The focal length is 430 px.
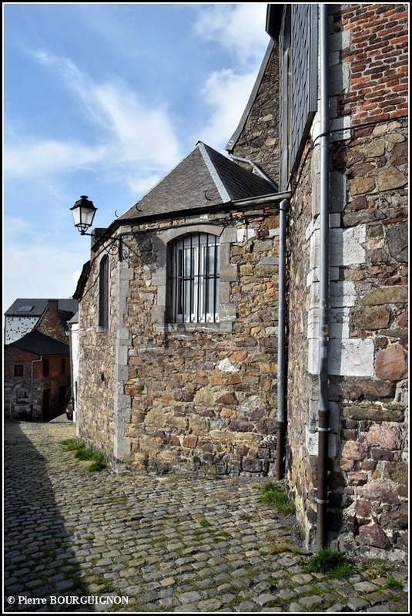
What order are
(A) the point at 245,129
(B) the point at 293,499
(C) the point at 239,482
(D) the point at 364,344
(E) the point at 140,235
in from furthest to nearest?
(A) the point at 245,129 → (E) the point at 140,235 → (C) the point at 239,482 → (B) the point at 293,499 → (D) the point at 364,344

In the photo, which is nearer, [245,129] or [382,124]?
[382,124]

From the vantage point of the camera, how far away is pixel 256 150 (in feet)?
33.4

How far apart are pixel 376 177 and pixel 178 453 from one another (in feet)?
16.6

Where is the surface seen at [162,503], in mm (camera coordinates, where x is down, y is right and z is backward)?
(2582, -569, -5691)

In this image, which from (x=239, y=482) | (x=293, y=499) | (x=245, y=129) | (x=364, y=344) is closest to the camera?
(x=364, y=344)

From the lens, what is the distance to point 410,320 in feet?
12.5

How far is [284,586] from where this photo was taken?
355 cm

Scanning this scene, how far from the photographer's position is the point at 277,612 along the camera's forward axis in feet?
10.6

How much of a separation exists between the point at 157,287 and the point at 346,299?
4018 mm

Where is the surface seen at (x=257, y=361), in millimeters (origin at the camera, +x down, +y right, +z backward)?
(795, 772, -6453)

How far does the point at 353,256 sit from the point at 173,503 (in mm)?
3886

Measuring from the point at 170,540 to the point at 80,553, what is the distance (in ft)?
3.00

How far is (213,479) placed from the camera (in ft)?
21.4

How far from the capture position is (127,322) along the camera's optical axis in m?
7.67

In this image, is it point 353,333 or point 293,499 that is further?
point 293,499

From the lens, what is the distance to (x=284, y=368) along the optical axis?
20.5ft

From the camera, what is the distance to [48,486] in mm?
7230

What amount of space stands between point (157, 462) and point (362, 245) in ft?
16.3

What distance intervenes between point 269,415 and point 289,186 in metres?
3.40

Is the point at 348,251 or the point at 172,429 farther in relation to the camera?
the point at 172,429

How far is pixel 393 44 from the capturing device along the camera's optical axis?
394 centimetres

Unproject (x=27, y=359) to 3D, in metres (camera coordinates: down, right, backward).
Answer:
(3.30, -11.42, -27.56)
